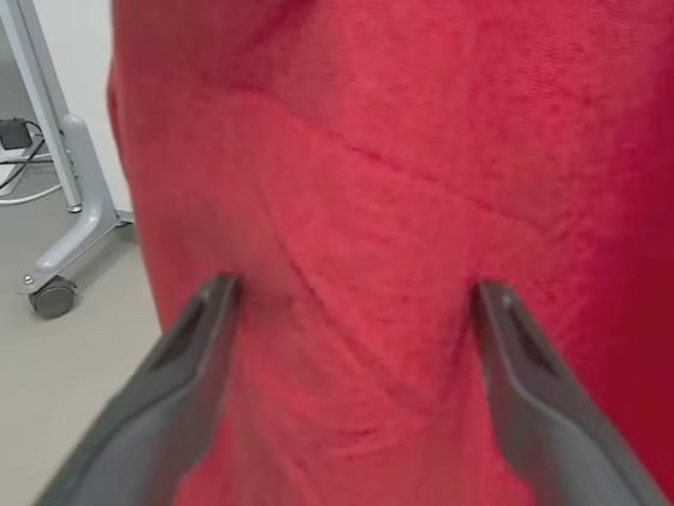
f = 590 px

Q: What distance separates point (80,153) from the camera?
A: around 0.913 metres
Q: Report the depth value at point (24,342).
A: around 0.845 metres
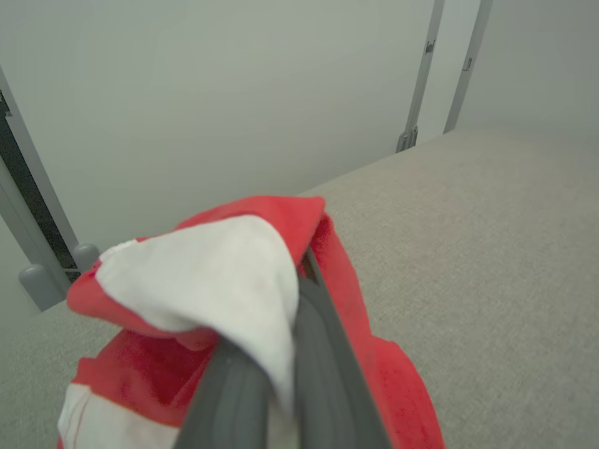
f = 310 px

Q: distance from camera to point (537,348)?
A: around 0.230 metres
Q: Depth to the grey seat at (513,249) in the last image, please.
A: around 0.323 metres
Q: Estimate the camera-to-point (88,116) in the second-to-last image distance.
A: around 0.878 metres
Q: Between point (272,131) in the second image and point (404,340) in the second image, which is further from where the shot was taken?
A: point (272,131) in the second image
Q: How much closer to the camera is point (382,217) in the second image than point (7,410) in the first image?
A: 0.375 metres
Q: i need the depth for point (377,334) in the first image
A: around 0.106 metres
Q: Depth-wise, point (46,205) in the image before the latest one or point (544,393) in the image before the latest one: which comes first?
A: point (544,393) in the image before the latest one
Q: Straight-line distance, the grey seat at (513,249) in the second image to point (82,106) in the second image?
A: around 0.573 metres
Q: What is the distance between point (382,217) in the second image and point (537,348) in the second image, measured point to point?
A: around 0.192 metres
